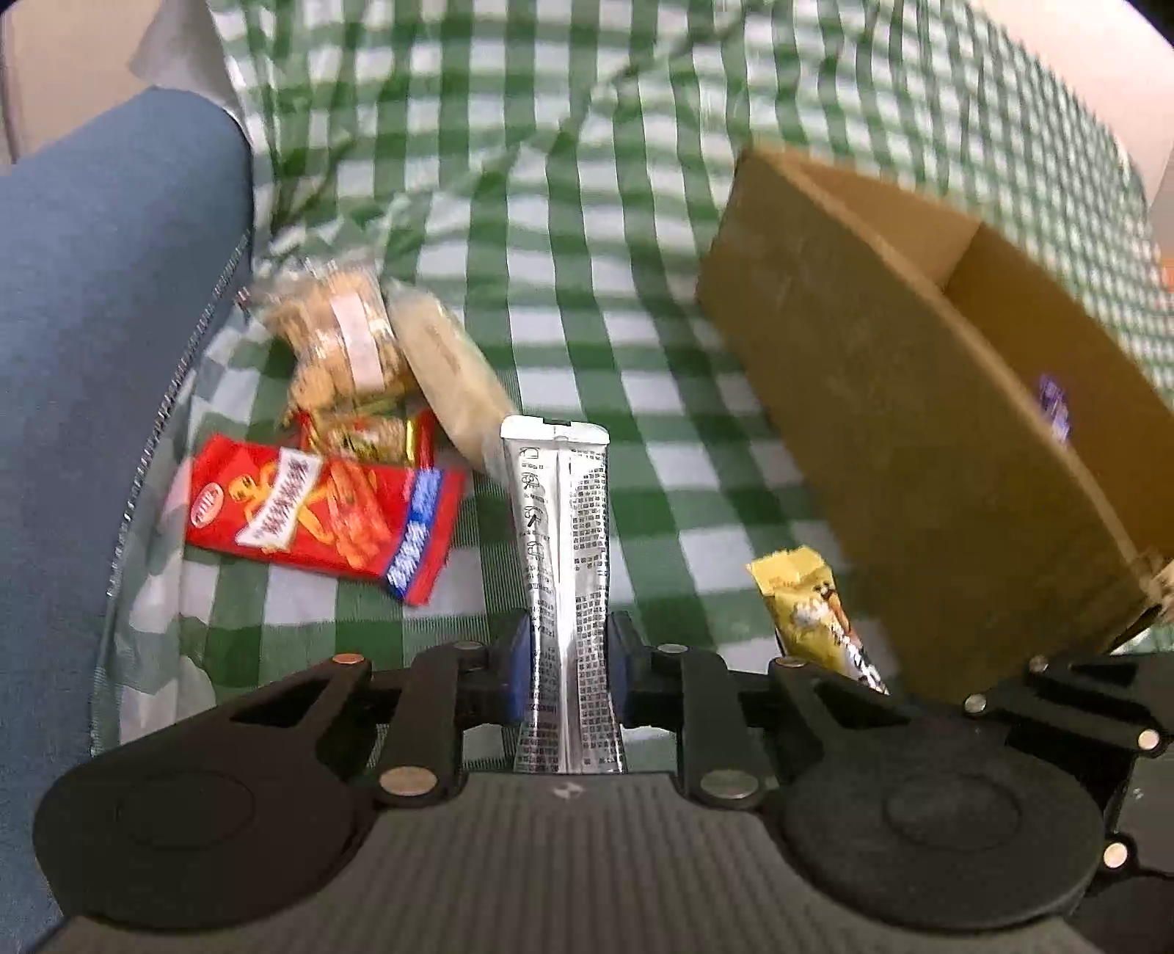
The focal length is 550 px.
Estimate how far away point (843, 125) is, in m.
0.456
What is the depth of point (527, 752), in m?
0.137
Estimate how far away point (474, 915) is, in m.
0.040
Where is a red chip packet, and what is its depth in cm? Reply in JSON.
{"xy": [323, 514], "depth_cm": 22.2}
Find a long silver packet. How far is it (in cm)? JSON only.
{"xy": [562, 529], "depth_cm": 16.4}
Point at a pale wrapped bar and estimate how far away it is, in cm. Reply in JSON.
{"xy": [456, 382], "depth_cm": 24.2}
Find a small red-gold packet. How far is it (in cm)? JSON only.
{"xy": [367, 437], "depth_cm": 24.6}
